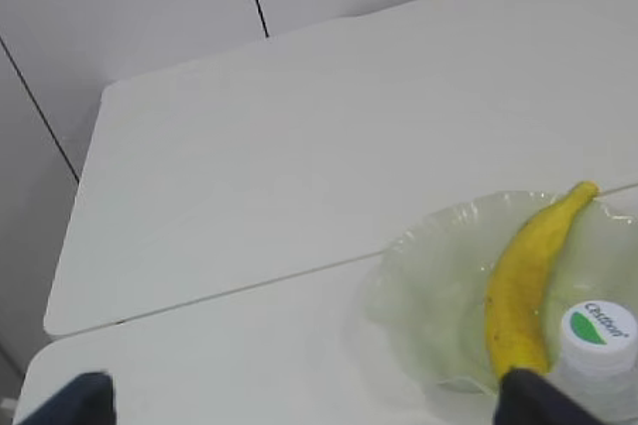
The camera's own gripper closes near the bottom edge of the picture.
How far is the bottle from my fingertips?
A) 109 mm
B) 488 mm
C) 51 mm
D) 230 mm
D
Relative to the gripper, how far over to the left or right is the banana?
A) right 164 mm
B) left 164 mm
A
